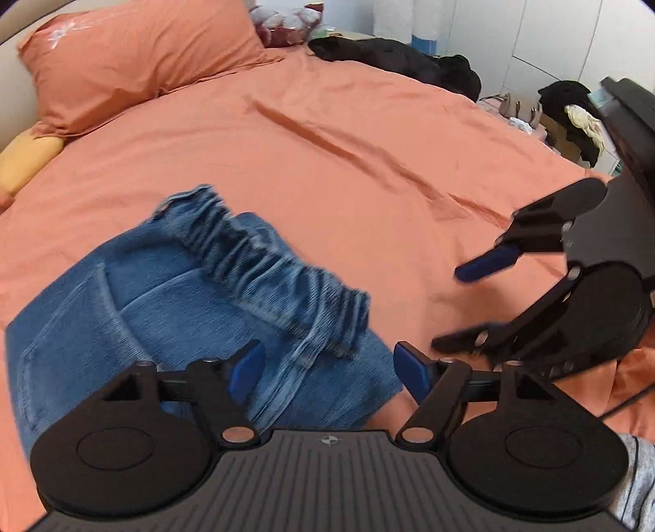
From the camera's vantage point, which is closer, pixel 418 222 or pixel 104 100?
pixel 418 222

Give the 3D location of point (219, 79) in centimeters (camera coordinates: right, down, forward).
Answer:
(-26.7, -46.8, 58.5)

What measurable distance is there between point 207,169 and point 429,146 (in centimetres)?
31.8

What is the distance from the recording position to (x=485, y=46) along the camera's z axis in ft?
4.198

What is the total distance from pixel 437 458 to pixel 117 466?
68 millimetres

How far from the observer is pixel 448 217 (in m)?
0.321

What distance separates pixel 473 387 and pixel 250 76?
74.3cm

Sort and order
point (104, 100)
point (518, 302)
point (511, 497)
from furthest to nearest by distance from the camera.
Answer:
point (104, 100) → point (518, 302) → point (511, 497)

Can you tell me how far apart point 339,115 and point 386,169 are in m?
0.165

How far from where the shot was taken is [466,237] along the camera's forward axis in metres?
0.304

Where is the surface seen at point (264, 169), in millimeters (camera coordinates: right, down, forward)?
(-83, -133, 365)

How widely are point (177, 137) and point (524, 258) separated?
0.530 m

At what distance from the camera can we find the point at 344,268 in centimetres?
28.3

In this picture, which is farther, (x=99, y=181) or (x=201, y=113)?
(x=201, y=113)

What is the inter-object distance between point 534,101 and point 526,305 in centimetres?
150.0

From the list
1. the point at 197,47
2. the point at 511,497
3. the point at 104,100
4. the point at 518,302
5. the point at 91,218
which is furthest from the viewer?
the point at 197,47

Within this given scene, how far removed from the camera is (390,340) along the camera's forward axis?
241 millimetres

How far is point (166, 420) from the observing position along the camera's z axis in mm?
59

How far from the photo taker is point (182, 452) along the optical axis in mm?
50

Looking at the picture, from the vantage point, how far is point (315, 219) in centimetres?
31.7

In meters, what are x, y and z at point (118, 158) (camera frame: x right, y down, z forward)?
(-0.357, -0.194, 0.392)

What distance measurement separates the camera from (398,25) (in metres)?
1.021

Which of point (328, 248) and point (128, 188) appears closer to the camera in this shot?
point (328, 248)
